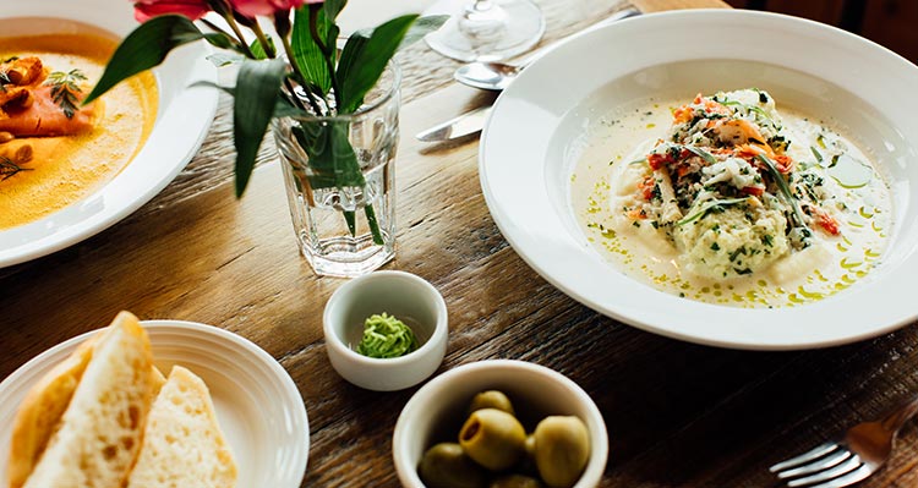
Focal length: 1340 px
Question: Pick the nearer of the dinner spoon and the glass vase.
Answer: The glass vase, it seems.

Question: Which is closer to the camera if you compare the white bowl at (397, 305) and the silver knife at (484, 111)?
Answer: Going with the white bowl.

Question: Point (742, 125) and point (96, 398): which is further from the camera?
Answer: Point (742, 125) is more distant.

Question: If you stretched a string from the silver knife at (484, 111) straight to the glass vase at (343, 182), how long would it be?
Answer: Just about 190 millimetres.

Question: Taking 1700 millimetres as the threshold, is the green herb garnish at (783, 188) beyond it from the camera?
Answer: Nope.

